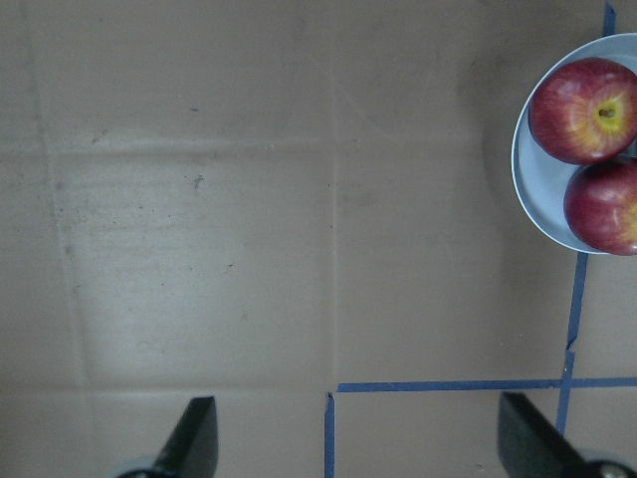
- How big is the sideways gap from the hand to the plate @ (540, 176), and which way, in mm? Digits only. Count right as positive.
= 181
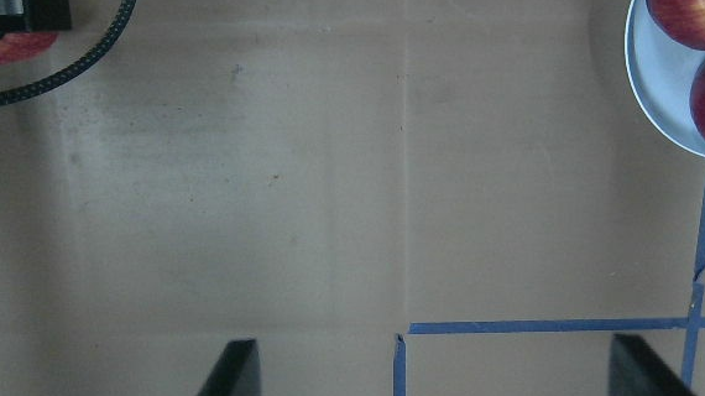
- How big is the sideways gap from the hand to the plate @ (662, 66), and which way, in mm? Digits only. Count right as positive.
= 181
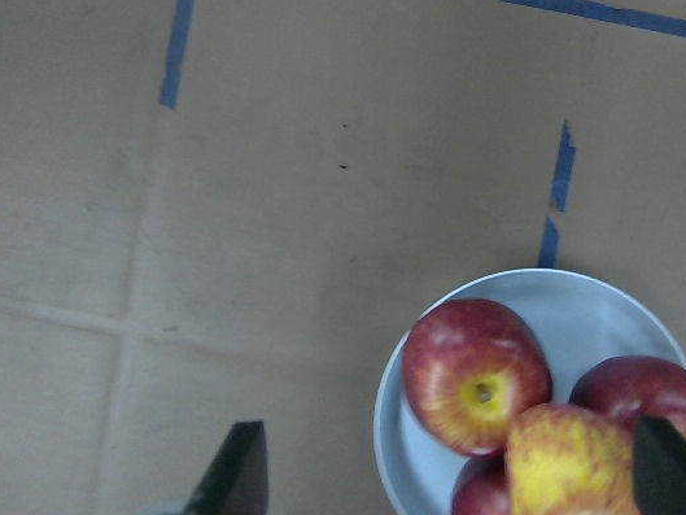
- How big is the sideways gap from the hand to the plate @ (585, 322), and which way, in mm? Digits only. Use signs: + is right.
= 93
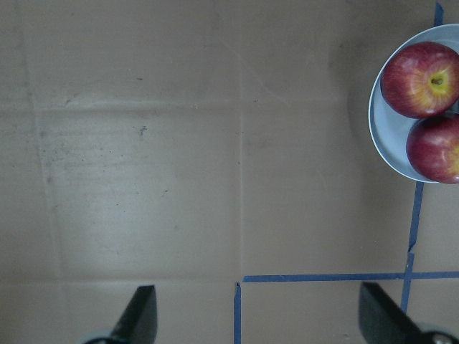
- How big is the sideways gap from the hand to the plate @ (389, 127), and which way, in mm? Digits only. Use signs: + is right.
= 182
